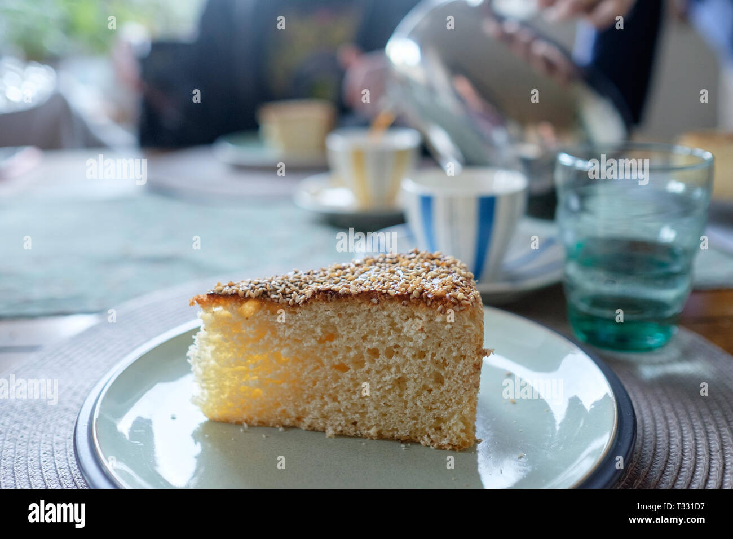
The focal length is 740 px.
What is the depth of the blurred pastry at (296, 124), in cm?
71.5
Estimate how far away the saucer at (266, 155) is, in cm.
70.7
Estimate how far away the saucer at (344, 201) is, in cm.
56.3
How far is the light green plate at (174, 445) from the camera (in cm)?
27.6
